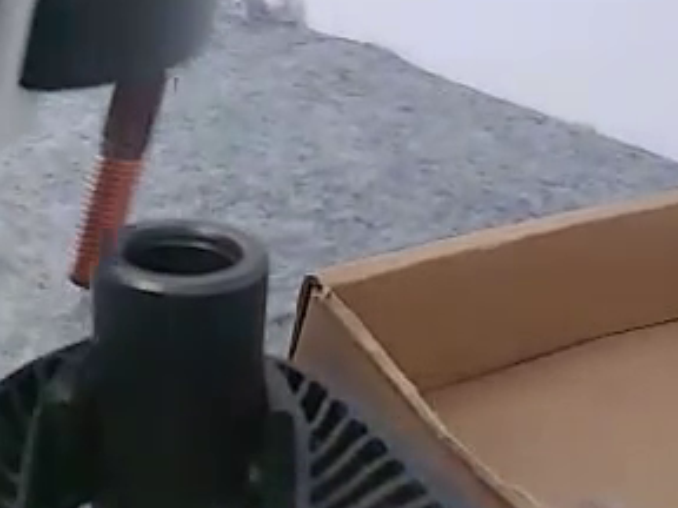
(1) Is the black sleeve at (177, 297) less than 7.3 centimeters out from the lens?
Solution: no
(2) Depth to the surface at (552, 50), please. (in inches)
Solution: It's 20.3 inches away.
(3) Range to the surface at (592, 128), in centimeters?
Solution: It's roughly 51.6 centimeters from the lens.
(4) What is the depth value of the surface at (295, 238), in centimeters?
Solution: Around 35.7 centimeters.
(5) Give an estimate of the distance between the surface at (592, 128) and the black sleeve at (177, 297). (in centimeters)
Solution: Around 43.6 centimeters, point to point.
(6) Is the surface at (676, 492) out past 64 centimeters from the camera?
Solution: no
